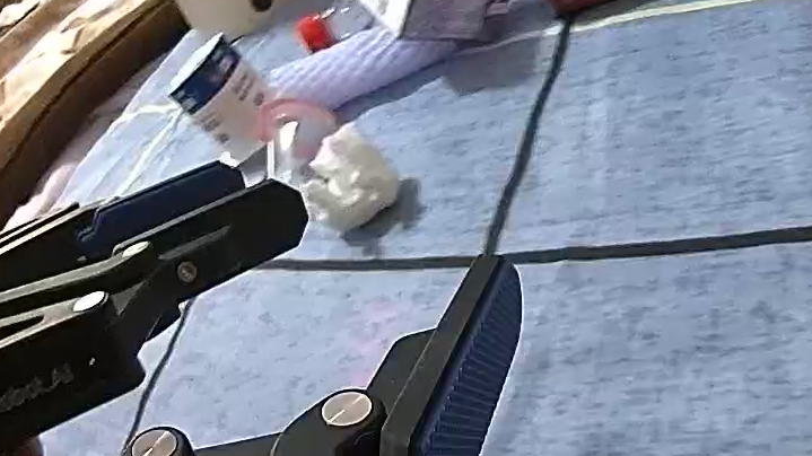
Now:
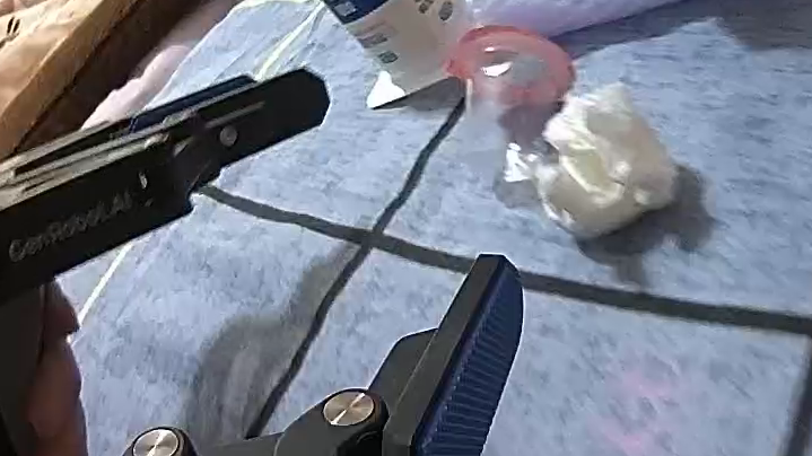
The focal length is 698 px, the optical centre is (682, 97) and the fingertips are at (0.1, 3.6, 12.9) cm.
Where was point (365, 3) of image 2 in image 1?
[201, 98]
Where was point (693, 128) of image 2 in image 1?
[418, 153]
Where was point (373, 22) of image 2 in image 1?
[208, 111]
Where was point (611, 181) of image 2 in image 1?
[351, 187]
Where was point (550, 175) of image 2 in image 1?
[309, 187]
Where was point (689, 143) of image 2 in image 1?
[414, 163]
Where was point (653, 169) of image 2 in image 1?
[377, 176]
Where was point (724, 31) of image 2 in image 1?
[446, 85]
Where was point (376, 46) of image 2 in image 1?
[214, 131]
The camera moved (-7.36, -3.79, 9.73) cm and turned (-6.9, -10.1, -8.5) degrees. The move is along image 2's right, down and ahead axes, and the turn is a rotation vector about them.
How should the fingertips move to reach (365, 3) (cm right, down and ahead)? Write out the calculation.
In image 1: (201, 98)
Lens distortion: too large to triangulate
Depth ≈ 26.7 cm
Right of the camera ≈ -13.2 cm
Down from the camera ≈ -3.9 cm
From the fingertips = (right, down, depth) − fingertips = (-13.2, -3.9, 26.7) − (0.1, 3.6, 12.9) = (-13.3, -7.5, 13.8) cm
Would the fingertips close on that exact spot? no
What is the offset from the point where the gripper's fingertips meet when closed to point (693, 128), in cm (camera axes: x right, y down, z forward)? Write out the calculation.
In image 1: (418, 153)
Lens distortion: too large to triangulate
Depth ≈ 23.9 cm
Right of the camera = (x − centre x) × depth / focal length = (693 − 682) × 23.9 / 698 = 0.4 cm
Down from the camera = (y − centre y) × depth / focal length = (128 − 97) × 23.9 / 698 = 1.1 cm
From the fingertips = (right, down, depth) − fingertips = (0.4, 1.1, 23.9) − (0.1, 3.6, 12.9) = (0.3, -2.5, 11.0) cm
Would the fingertips close on that exact spot? no
